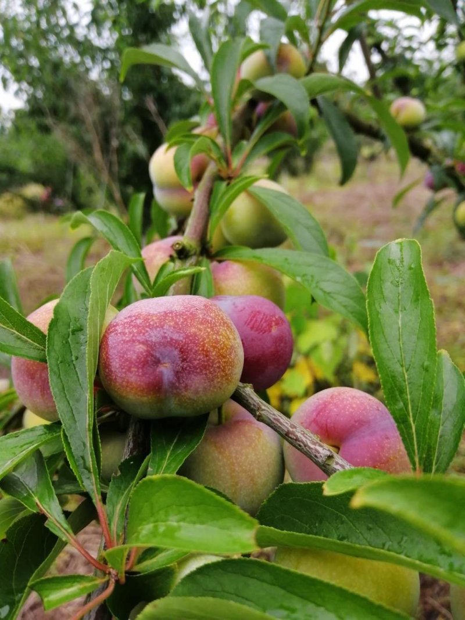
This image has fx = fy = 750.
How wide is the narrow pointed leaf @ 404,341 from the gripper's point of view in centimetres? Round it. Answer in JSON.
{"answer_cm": 2}
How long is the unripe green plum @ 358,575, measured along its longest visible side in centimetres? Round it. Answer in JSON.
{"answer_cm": 5}
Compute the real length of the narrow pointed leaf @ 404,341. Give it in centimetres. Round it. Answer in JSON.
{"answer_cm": 8}
